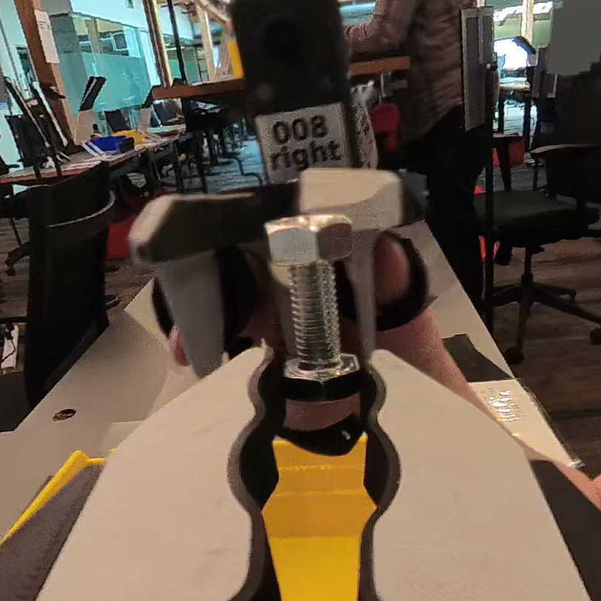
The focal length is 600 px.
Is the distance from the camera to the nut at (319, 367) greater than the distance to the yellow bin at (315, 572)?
nope

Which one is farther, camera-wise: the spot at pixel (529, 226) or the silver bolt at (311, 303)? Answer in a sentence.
In terms of distance to the camera, between the spot at pixel (529, 226) and the silver bolt at (311, 303) the larger belongs to the spot at pixel (529, 226).

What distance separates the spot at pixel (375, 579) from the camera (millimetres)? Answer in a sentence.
The z-distance from the camera to the spot at pixel (375, 579) is 70 millimetres.

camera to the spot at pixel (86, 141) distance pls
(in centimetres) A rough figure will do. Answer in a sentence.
The spot at pixel (86, 141) lies at roughly 476 centimetres from the camera.

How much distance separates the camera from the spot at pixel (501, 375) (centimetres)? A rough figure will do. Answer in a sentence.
The estimated depth of the spot at pixel (501, 375) from the camera is 86 centimetres.

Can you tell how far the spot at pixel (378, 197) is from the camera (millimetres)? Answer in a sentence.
The estimated depth of the spot at pixel (378, 197) from the camera is 167 millimetres.

